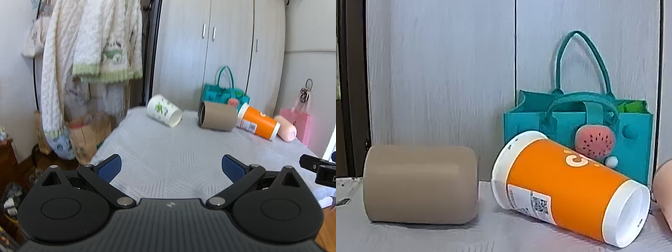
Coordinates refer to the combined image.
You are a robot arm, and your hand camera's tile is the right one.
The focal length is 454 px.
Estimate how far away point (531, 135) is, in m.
0.456
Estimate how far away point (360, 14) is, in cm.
120.8
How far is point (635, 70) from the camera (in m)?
1.059
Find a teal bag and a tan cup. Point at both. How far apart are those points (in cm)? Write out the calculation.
Teal bag: at (574, 123), depth ~ 87.5 cm
Tan cup: at (420, 183), depth ~ 40.4 cm
Gap across the image ~ 22.6 cm
Depth gap = 87.5 - 40.4 = 47.1 cm
Distance = sqrt(gap across the image**2 + depth gap**2) = sqrt(22.6**2 + 47.1**2) = 52.2 cm
